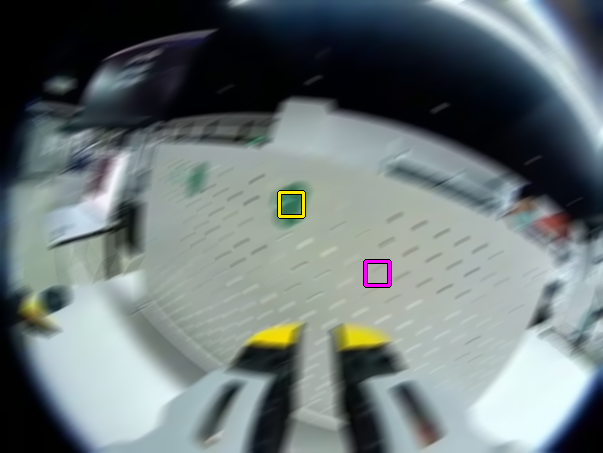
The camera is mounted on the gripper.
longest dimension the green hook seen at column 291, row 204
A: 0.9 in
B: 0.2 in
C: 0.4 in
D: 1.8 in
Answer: D
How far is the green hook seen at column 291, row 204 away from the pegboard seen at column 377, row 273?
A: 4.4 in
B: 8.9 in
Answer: A
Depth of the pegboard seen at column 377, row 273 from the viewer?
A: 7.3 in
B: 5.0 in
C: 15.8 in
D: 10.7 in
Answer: A
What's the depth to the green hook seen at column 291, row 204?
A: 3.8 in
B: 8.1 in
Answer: B
